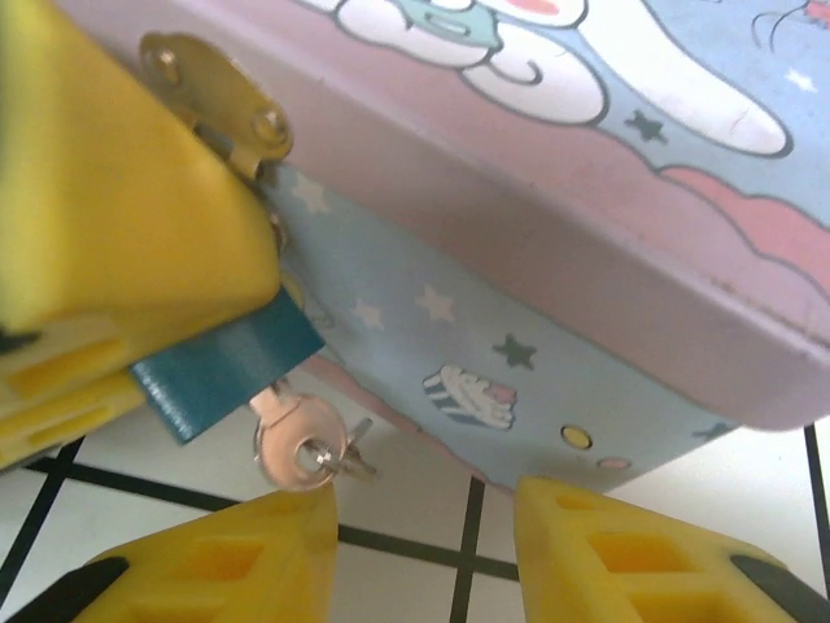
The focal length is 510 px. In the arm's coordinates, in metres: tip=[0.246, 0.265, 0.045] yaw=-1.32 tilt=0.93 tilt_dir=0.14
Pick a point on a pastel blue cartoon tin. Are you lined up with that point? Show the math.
Pastel blue cartoon tin: at (519, 312)
Spot straight below the gripper: (404, 523)
Gap right in the image ≈ 0.008 m
Gap up in the image ≈ 0.021 m
Image right, in the arm's axes = (cos(yaw), sin(yaw)) = (cos(-1.32), sin(-1.32)) = (0.248, -0.969)
Image up, in the arm's axes = (-sin(yaw), cos(yaw)) = (0.969, 0.248)
Move = gap right × image right + gap up × image up = 0.008 × (0.248, -0.969) + 0.021 × (0.969, 0.248) = (0.022, -0.003) m
Target = tip + move = (0.246, 0.265) + (0.022, -0.003) = (0.268, 0.262) m
Length of the move = √(0.022² + (-0.003)²) = 0.022 m
Lined up (within 0.02 m)? 0.022 ≥ 0.02, so no
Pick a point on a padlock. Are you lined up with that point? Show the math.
Padlock: at (221, 370)
Spot straight below the gripper: (404, 523)
Gap right in the image ≈ -0.031 m
Gap up in the image ≈ 0.013 m
Image right, in the arm's axes = (cos(yaw), sin(yaw)) = (cos(-1.32), sin(-1.32)) = (0.248, -0.969)
Image up, in the arm's axes = (-sin(yaw), cos(yaw)) = (0.969, 0.248)
Move = gap right × image right + gap up × image up = -0.031 × (0.248, -0.969) + 0.013 × (0.969, 0.248) = (0.005, 0.033) m
Target = tip + move = (0.246, 0.265) + (0.005, 0.033) = (0.251, 0.298) m
Length of the move = √(0.005² + 0.033²) = 0.033 m
Lined up (within 0.02 m)? 0.033 ≥ 0.02, so no
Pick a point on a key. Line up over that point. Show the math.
Key: at (296, 441)
Spot straight below the gripper: (404, 523)
Gap right in the image ≈ -0.022 m
Gap up in the image ≈ 0.008 m
Image right, in the arm's axes = (cos(yaw), sin(yaw)) = (cos(-1.32), sin(-1.32)) = (0.248, -0.969)
Image up, in the arm's axes = (-sin(yaw), cos(yaw)) = (0.969, 0.248)
Move = gap right × image right + gap up × image up = -0.022 × (0.248, -0.969) + 0.008 × (0.969, 0.248) = (0.002, 0.023) m
Target = tip + move = (0.246, 0.265) + (0.002, 0.023) = (0.248, 0.288) m
Length of the move = √(0.002² + 0.023²) = 0.023 m
Lined up before moving (within 0.02 m)? 0.023 ≥ 0.02, so no
